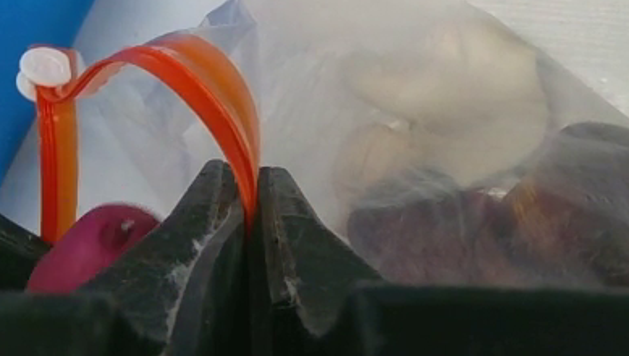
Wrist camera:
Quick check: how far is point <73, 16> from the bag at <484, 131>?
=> 28.0 cm
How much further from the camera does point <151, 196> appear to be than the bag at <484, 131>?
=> 8.4 cm
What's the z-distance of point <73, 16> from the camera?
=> 45.0 cm
